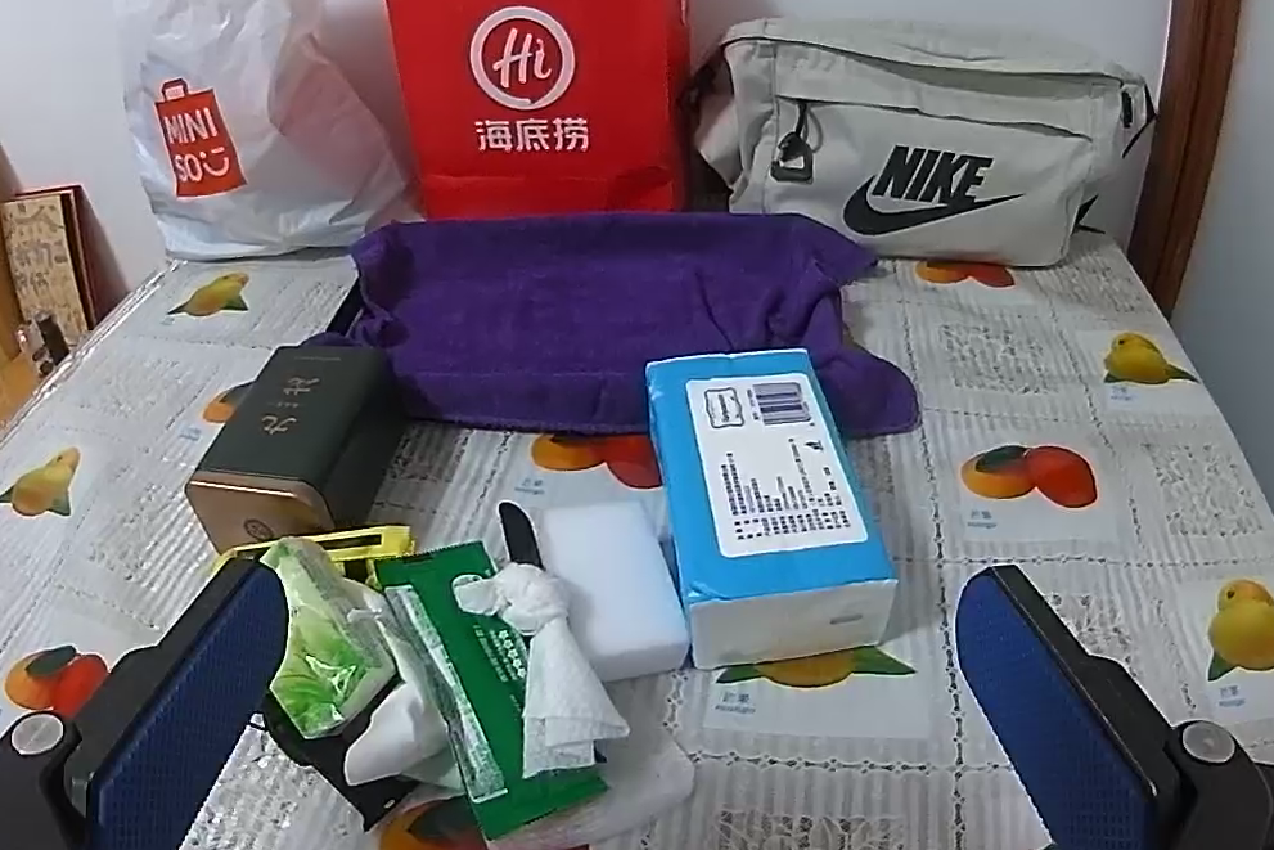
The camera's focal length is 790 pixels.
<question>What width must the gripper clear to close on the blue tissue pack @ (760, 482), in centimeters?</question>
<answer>Just about 8.7 centimeters.</answer>
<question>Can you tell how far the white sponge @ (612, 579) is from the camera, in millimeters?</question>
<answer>About 333 millimeters.</answer>
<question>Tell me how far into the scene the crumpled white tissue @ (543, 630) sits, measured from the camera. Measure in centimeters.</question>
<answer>I'd estimate 30.2 centimeters.</answer>
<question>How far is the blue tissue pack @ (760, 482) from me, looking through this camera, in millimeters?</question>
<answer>It's 344 millimeters away.</answer>
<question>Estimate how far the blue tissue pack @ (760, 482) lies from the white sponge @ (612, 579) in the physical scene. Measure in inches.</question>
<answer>I'd say 3.1 inches.</answer>
